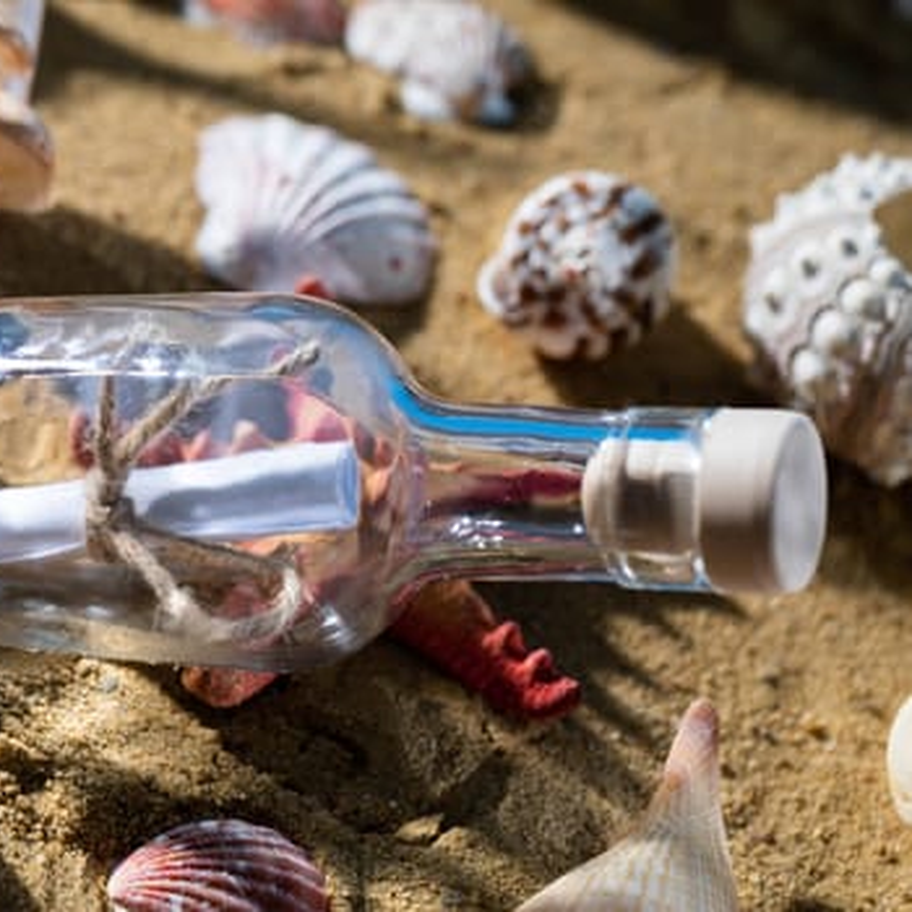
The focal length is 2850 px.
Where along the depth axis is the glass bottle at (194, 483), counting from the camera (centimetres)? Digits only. 40.0
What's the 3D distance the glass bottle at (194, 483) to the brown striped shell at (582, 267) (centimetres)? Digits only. 10.5
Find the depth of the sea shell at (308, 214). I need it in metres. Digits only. 0.491
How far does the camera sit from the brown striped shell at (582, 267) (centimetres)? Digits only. 47.5
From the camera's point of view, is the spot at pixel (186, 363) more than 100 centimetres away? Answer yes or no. No.
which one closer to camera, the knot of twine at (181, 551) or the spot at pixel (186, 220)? knot of twine at (181, 551)
